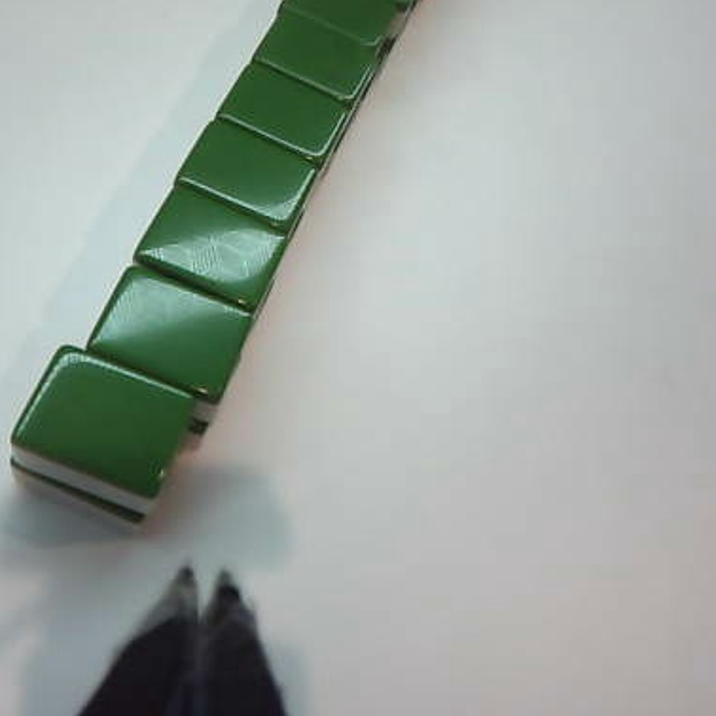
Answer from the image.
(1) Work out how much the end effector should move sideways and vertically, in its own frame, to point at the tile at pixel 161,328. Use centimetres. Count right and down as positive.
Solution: (-3.0, 6.6)
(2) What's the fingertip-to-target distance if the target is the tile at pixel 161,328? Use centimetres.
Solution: 17.1
